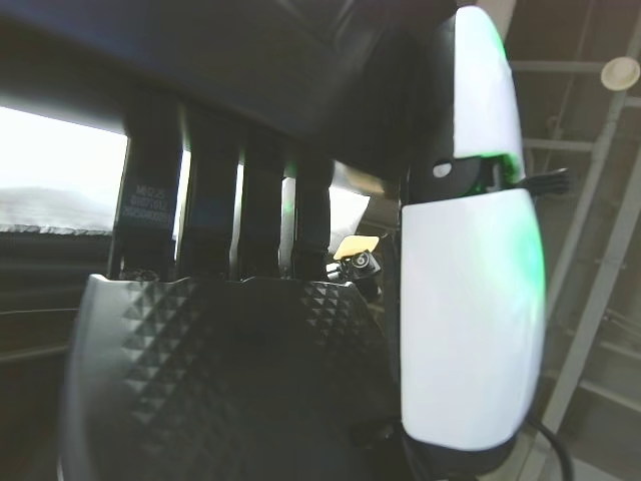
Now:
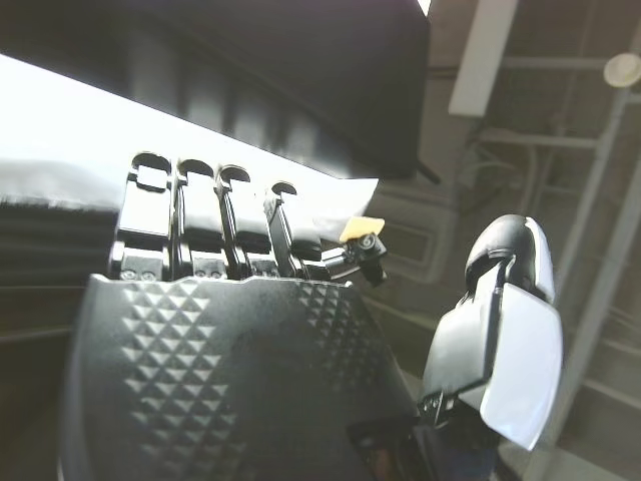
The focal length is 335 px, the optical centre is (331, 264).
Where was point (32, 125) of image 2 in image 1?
[21, 156]
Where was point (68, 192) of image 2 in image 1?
[59, 218]
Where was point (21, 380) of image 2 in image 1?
[15, 399]
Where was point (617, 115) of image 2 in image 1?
[614, 118]
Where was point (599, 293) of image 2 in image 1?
[596, 295]
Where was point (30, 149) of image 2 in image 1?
[19, 179]
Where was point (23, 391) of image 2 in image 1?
[18, 410]
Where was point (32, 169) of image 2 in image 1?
[22, 198]
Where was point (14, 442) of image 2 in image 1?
[9, 462]
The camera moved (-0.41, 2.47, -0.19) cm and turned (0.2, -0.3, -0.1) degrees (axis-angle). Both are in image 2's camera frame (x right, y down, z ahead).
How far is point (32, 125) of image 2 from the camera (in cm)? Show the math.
Match in image 1: (21, 156)
Lens distortion: too large to triangulate
Estimated depth: about 24.4 cm
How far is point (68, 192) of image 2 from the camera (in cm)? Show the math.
Match in image 1: (59, 218)
Lens distortion: too large to triangulate
Estimated depth: about 30.7 cm
